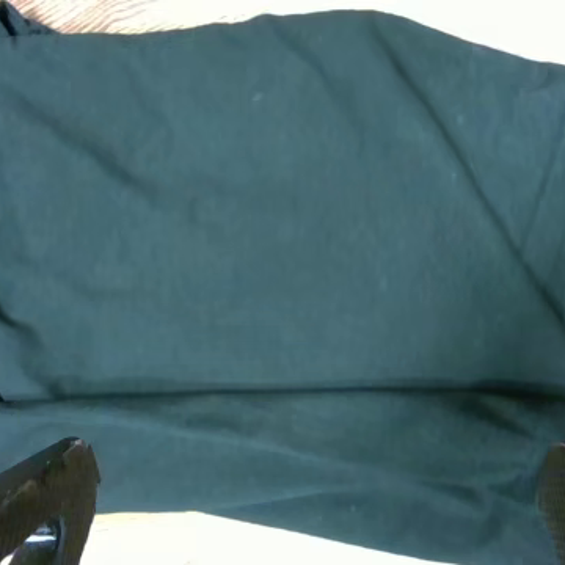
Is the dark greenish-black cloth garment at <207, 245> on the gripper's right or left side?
left
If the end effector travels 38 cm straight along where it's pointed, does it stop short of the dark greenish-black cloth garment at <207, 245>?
nope
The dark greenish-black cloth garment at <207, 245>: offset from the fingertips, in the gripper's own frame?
left by 7.3 cm, then down by 4.6 cm, then forward by 23.9 cm
